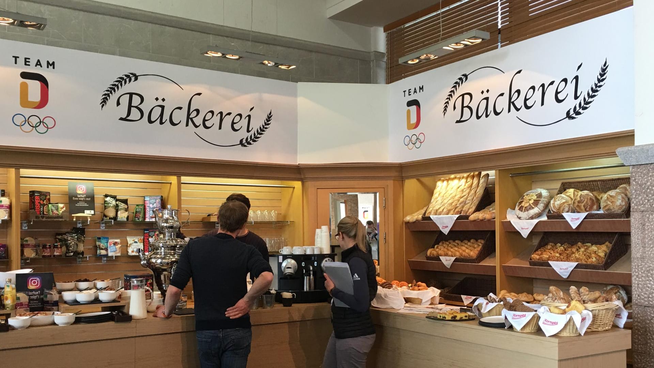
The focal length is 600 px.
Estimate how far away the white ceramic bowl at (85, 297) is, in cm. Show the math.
Edges: (75, 298), (94, 296)
Actual size ≈ 13.0 cm
Size in pixels = sqrt((94 - 75)^2 + (298 - 296)^2) = 19 px
Depth = focal length * actual size / size in pixels = 600 * 13.0 / 19 = 410.5 cm
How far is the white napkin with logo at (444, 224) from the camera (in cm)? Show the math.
Edges: (429, 216), (458, 216)
Actual size ≈ 29.7 cm
Size in pixels = 458 - 429 = 29 px
Depth = focal length * actual size / size in pixels = 600 * 29.7 / 29 = 614.5 cm
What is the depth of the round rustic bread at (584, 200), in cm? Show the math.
Edges: (572, 201), (599, 201)
Actual size ≈ 22.3 cm
Size in pixels = 599 - 572 = 27 px
Depth = focal length * actual size / size in pixels = 600 * 22.3 / 27 = 495.6 cm
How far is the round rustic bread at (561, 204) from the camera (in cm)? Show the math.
Edges: (549, 206), (573, 206)
Actual size ≈ 20.4 cm
Size in pixels = 573 - 549 = 24 px
Depth = focal length * actual size / size in pixels = 600 * 20.4 / 24 = 510.0 cm
